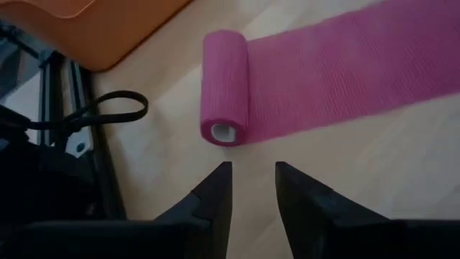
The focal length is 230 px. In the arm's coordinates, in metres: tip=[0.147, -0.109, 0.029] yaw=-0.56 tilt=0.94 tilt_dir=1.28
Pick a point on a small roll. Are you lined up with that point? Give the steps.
Small roll: pixel (226, 85)
Spot straight below the gripper: (274, 199)
Offset right in the picture ≈ -0.023 m
Offset up in the picture ≈ 0.080 m
Picture right, in the arm's axes = (cos(yaw), sin(yaw)) = (cos(-0.56), sin(-0.56)) = (0.847, -0.531)
Picture up, in the arm's axes = (-sin(yaw), cos(yaw)) = (0.531, 0.847)
Move = offset right · picture right + offset up · picture up = -0.023 · (0.847, -0.531) + 0.080 · (0.531, 0.847) = (0.023, 0.080) m
Goal = tip + move = (0.147, -0.109) + (0.023, 0.080) = (0.170, -0.029) m
Distance to move = √(0.023² + 0.080²) = 0.083 m
Lined up (within 0.02 m)? 0.083 ≥ 0.02, so no
